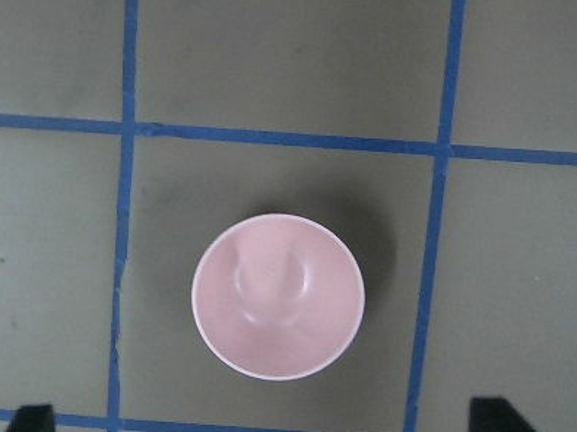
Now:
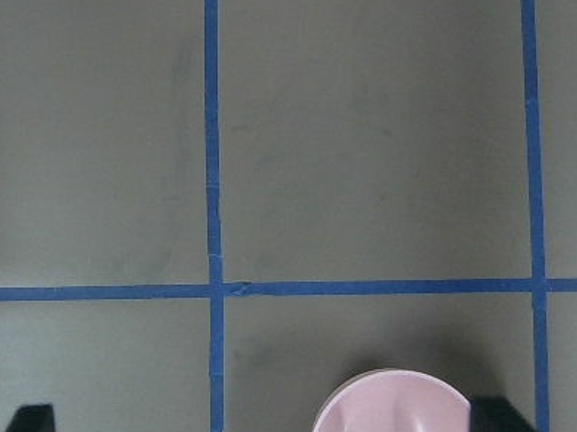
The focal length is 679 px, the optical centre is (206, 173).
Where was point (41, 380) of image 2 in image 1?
out of view
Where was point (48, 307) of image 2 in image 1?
out of view
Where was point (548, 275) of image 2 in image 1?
[453, 141]
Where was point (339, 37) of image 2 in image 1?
out of view
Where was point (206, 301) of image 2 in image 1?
[117, 138]
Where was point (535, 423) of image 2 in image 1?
[419, 278]
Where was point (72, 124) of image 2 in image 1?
out of view
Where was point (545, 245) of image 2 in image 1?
[454, 112]
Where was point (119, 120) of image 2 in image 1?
out of view
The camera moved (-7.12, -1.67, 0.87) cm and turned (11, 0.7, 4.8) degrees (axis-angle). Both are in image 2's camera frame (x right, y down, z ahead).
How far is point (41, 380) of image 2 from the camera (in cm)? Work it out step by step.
Match in image 1: out of view, so can't triangulate
Depth ≈ 49.5 cm
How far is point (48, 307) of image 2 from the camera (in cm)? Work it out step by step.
Match in image 1: out of view, so can't triangulate
Depth ≈ 49.7 cm
